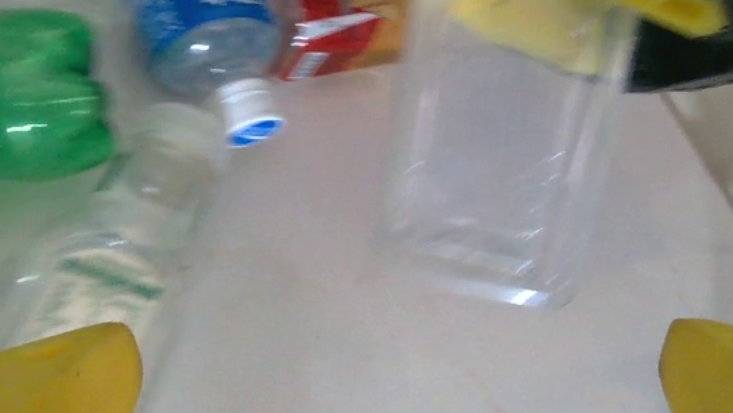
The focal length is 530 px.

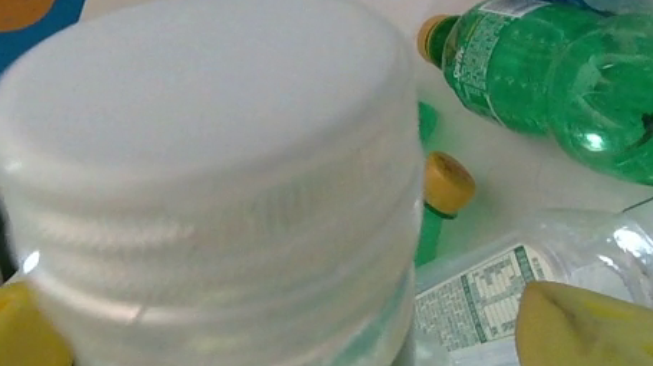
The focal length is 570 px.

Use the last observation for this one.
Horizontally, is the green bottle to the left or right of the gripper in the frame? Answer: Right.
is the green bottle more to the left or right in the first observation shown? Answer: Left.
